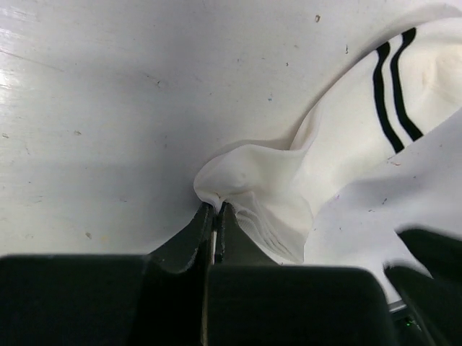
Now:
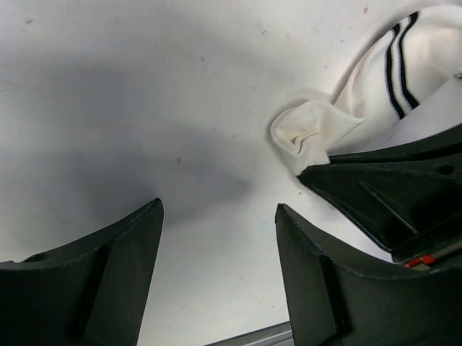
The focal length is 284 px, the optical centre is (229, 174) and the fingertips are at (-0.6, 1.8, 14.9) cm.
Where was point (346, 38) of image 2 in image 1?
[292, 59]
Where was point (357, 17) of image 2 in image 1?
[306, 28]
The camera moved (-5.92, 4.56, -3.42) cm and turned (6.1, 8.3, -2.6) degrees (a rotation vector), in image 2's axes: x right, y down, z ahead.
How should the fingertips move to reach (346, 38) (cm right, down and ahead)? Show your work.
Match in image 1: (292, 59)
Lens distortion: small
Without the rotation = (292, 59) rotated by (-6.1, -8.3, 2.6) degrees = (253, 97)
Shift in x = 253 - 346 = -93 px
Pixels from centre = 253 - 229 = 24 px
Depth = (focal length × move right - pixels from centre × move ahead) / shift = (284 × (-5.92) - 24 × (-3.42)) / (-93) = (-1681.28 - (-82.08)) / (-93) = -1599.2 / (-93) = 17.2 cm
Right of the camera ≈ 7.1 cm
Down from the camera ≈ -8.4 cm
Offset = (right, down, depth) - fingertips = (7.1, -8.4, 17.2) - (-0.6, 1.8, 14.9) = (7.7, -10.2, 2.3) cm
Between the fingers? no
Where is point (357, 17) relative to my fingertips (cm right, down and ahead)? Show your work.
Match in image 1: (306, 28)
Lens distortion: small
Without the rotation = (306, 28) rotated by (-6.1, -8.3, 2.6) degrees = (266, 70)
Shift in x = 266 - 357 = -91 px
Pixels from centre = 266 - 229 = 37 px
Depth = (focal length × move right - pixels from centre × move ahead) / shift = (284 × (-5.92) - 37 × (-3.42)) / (-91) = (-1681.28 - (-126.54)) / (-91) = -1554.74 / (-91) = 17.1 cm
Right of the camera ≈ 7.8 cm
Down from the camera ≈ -9.7 cm
Offset = (right, down, depth) - fingertips = (7.8, -9.7, 17.1) - (-0.6, 1.8, 14.9) = (8.4, -11.5, 2.2) cm
Between the fingers? no
